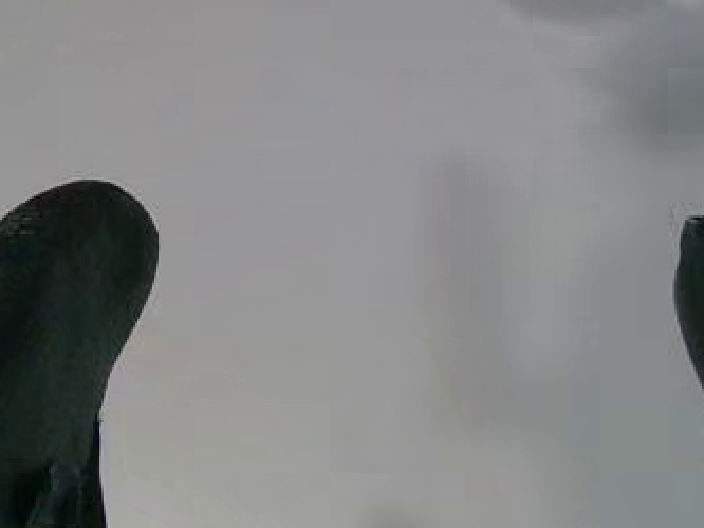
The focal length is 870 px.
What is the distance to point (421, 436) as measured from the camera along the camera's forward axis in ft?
0.70

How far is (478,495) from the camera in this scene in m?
0.20

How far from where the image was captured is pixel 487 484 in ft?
0.66

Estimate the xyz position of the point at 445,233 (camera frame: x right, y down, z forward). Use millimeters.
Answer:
(27, -9, 257)

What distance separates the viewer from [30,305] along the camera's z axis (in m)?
0.07

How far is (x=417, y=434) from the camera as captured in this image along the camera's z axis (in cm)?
21.4

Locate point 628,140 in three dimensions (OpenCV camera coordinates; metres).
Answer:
(0.086, -0.039, 0.268)

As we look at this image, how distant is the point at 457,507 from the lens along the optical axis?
20.0 cm

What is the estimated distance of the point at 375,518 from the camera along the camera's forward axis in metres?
0.20

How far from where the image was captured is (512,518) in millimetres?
195

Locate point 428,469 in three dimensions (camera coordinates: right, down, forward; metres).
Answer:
(0.018, 0.048, 0.208)

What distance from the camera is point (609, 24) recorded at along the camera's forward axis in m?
0.30
